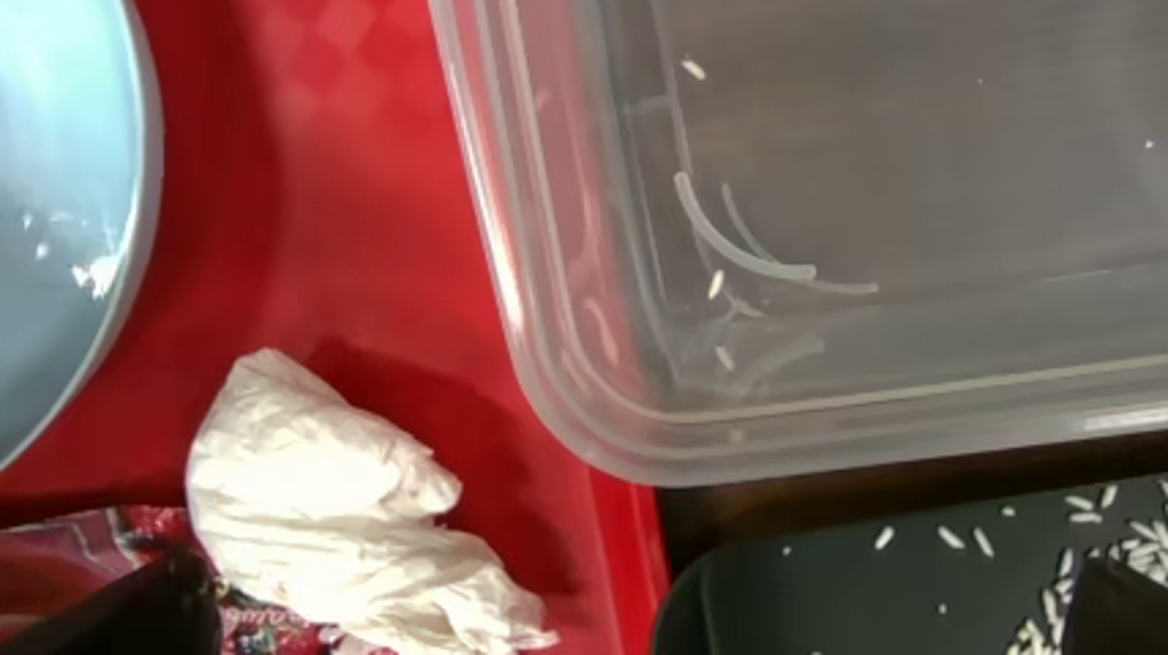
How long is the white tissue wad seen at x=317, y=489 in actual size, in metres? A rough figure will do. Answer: 0.09 m.
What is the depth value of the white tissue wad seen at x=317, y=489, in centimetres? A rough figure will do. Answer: 18 cm.
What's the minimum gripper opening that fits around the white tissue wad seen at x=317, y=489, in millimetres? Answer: 42 mm.
